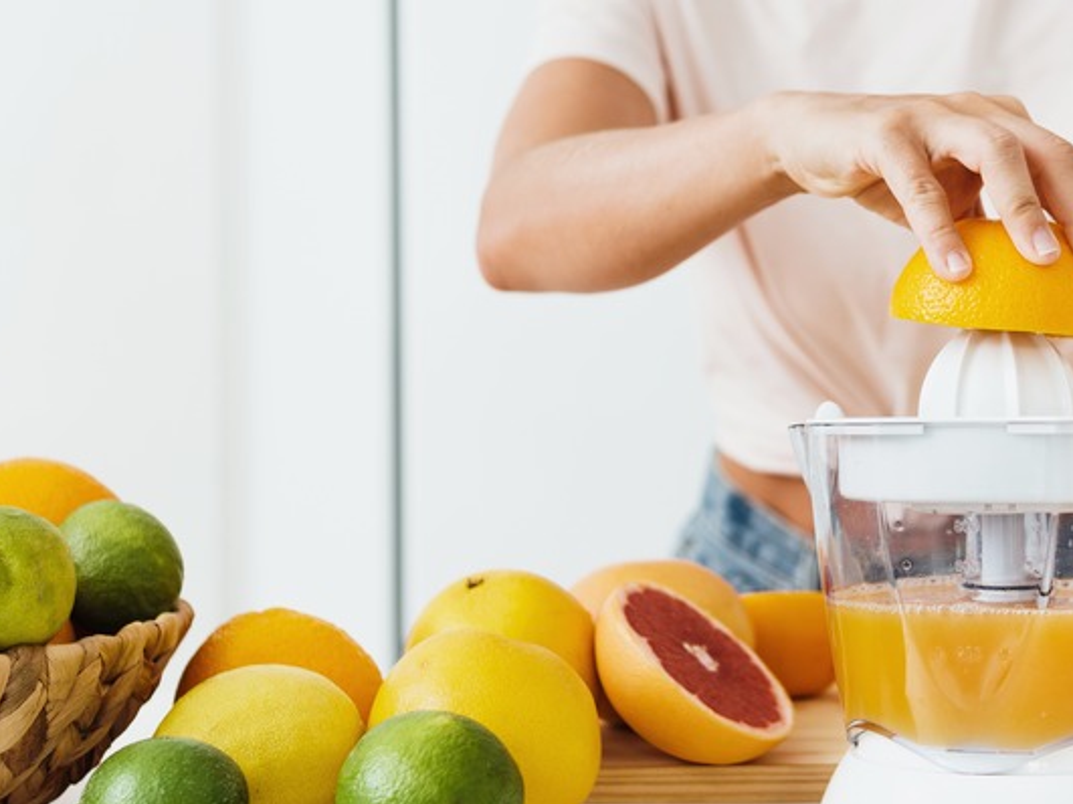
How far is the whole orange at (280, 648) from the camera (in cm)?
89.8
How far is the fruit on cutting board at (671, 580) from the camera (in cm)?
107.3
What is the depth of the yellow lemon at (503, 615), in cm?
94.9
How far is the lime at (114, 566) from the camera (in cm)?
81.3
